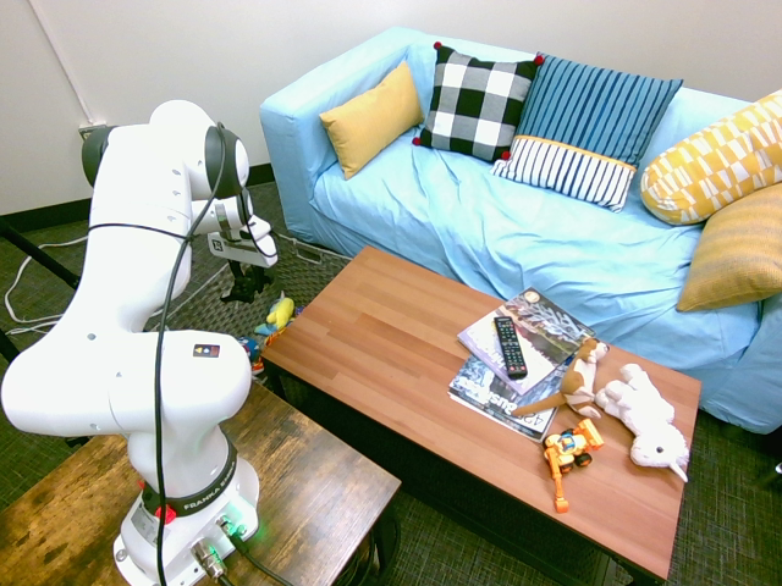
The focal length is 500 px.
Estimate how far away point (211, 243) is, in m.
1.298
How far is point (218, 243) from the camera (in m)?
1.290
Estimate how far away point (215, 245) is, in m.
1.296
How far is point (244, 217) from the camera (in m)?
1.109
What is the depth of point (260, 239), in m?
1.219
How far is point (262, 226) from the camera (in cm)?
122.3
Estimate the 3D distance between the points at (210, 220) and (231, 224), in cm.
4.4
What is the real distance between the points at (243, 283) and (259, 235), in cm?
20.7
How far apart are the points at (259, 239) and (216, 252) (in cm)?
16.4
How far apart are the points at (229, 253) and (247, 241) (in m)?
0.100
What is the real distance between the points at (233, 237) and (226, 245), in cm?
7.6
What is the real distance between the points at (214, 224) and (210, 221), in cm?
0.9
